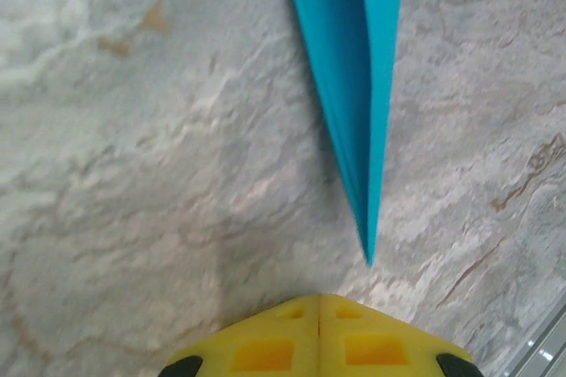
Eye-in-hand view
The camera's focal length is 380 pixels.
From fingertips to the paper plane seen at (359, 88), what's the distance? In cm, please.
The Euclidean distance from the gripper fingertips to the paper plane seen at (359, 88) is 5.6 cm.
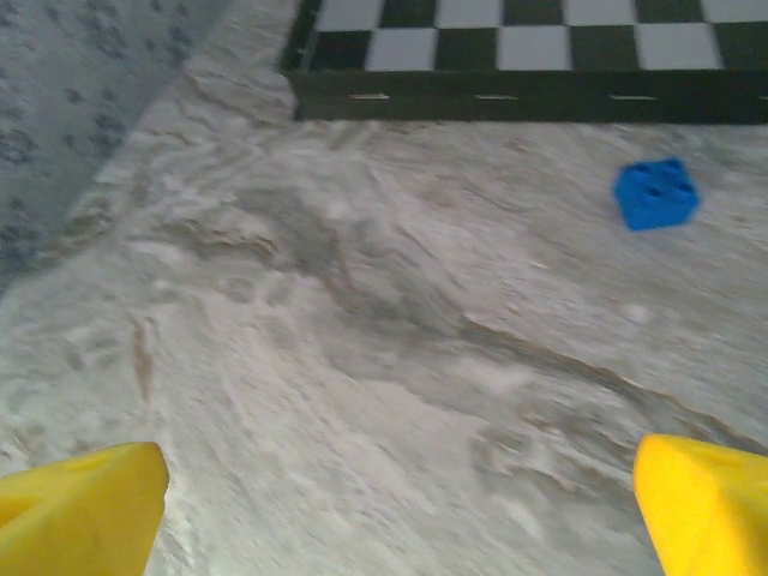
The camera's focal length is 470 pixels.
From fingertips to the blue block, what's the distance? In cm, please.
The Euclidean distance from the gripper fingertips to the blue block is 22.3 cm.
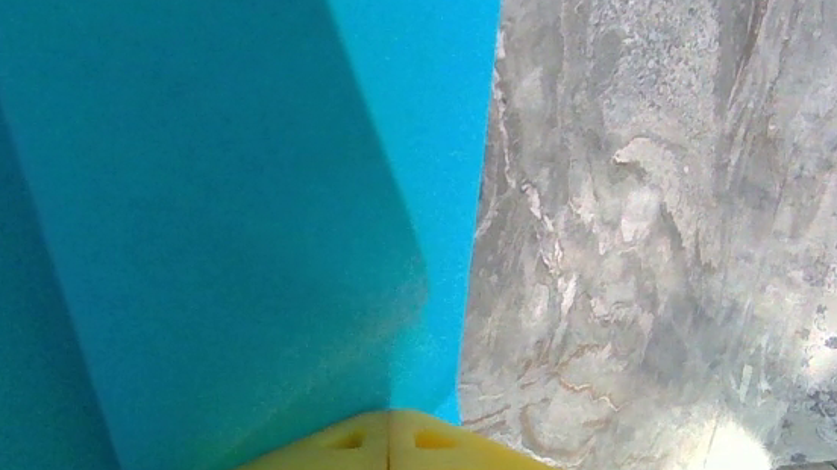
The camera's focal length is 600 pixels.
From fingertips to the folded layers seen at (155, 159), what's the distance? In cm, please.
The Euclidean distance from the gripper fingertips to the folded layers seen at (155, 159) is 5.9 cm.
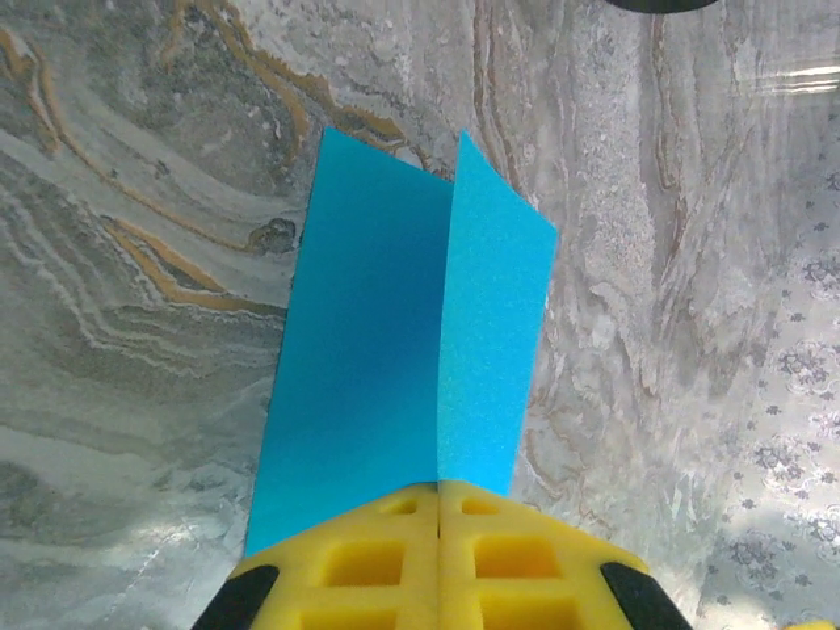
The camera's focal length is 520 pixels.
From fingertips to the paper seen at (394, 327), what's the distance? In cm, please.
The Euclidean distance from the gripper fingertips to the paper seen at (394, 327) is 4.0 cm.
